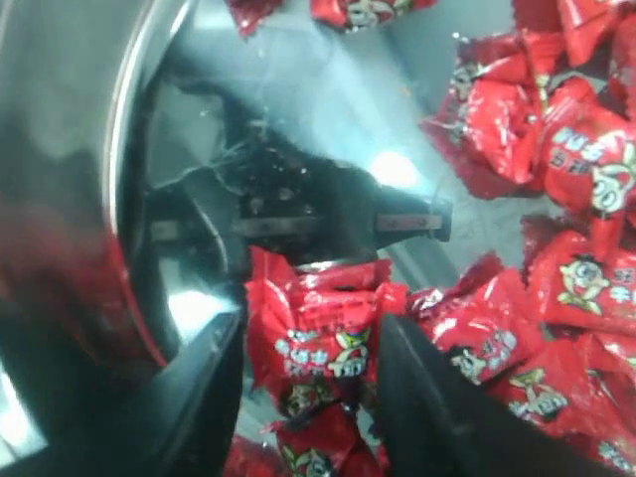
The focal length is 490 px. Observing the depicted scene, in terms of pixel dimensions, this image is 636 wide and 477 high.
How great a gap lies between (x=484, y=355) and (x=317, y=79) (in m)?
0.081

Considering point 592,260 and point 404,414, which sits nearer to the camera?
point 404,414

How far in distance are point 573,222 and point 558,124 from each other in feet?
0.082

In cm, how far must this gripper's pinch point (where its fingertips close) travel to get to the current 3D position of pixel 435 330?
3.2

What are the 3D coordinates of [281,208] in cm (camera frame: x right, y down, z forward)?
(-0.9, -0.3, 12.6)

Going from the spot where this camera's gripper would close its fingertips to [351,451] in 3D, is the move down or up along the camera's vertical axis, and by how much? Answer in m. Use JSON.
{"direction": "down", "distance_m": 0.029}

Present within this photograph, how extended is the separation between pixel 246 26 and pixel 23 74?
0.048 meters

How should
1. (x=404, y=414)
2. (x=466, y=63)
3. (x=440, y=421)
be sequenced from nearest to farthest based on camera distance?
(x=440, y=421), (x=404, y=414), (x=466, y=63)

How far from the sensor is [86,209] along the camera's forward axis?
10.7cm

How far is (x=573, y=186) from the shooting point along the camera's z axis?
108 millimetres

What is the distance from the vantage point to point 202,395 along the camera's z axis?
8.0 cm

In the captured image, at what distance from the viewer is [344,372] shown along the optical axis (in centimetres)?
11.8

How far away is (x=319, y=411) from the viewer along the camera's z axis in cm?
12.8

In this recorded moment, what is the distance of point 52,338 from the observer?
0.330 ft

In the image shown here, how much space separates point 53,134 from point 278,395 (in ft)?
0.255

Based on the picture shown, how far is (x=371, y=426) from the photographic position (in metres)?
0.132

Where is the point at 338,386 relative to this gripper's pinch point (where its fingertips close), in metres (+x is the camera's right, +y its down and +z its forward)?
(0.006, 0.010, 0.003)

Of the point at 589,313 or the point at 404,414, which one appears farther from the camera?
the point at 589,313

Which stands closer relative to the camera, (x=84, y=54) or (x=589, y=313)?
(x=84, y=54)

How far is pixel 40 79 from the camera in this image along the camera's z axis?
8.6cm

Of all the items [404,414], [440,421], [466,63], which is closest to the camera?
[440,421]

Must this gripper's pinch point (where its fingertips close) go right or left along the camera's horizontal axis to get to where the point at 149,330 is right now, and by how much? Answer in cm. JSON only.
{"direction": "left", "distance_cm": 4.3}

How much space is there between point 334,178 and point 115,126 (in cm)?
5.2

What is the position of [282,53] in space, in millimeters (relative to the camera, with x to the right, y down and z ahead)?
(-8, -38, 114)

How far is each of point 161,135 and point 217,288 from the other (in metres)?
0.042

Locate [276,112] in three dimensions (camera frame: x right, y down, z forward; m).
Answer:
(-0.010, -0.025, 0.118)

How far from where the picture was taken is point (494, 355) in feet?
0.414
